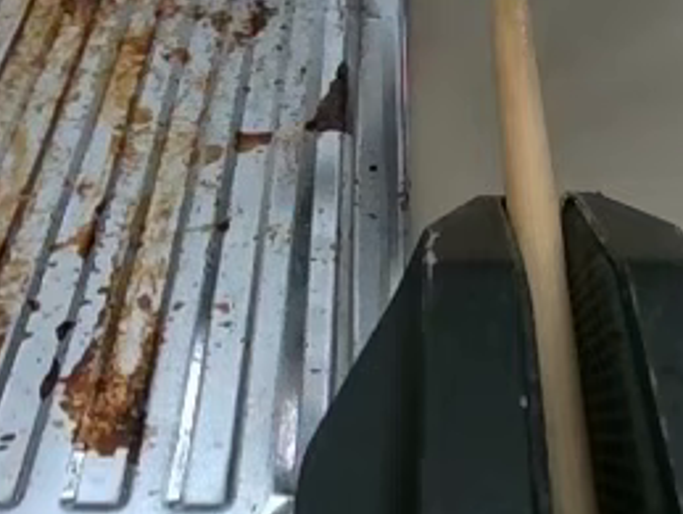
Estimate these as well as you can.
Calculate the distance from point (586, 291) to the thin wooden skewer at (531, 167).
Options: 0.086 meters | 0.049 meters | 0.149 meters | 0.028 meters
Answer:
0.028 meters
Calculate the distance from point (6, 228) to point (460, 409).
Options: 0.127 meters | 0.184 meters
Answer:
0.127 meters
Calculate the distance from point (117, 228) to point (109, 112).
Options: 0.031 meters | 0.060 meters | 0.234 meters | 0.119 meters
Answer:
0.031 meters
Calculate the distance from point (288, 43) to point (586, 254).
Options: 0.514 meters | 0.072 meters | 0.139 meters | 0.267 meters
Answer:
0.139 meters
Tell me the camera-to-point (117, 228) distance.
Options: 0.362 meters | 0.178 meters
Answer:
0.178 meters
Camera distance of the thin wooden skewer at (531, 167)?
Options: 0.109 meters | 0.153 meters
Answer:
0.109 meters
